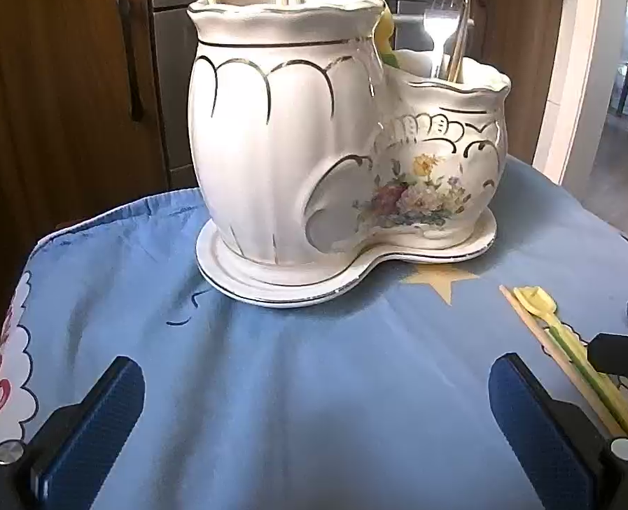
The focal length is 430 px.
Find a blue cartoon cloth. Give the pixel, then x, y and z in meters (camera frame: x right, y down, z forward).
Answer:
(318, 484), at (0.002, 0.089, 0.150)

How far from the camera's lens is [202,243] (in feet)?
0.784

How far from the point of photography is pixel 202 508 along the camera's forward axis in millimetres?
136

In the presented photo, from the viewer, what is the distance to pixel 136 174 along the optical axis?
20.15 inches

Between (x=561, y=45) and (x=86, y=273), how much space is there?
3.937ft

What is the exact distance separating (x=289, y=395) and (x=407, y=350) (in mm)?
63

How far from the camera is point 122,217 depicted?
0.907ft

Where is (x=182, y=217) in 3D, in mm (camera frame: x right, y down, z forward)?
(-88, -25, 277)

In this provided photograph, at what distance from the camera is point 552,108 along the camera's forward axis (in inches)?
40.30

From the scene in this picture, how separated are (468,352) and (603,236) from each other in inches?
7.31

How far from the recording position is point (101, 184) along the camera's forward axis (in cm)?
48.9

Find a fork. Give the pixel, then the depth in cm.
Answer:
[447,22], 23.0 cm

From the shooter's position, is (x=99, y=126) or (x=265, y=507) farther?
(x=99, y=126)

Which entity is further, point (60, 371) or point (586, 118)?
point (586, 118)

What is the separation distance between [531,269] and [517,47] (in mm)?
829

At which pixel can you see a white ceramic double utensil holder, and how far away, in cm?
[318, 148], 16.3 cm

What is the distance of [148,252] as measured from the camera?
0.251m

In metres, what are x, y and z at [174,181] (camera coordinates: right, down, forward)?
(-0.187, -0.098, 0.551)

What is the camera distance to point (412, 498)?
14.4 centimetres

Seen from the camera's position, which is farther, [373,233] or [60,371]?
[373,233]
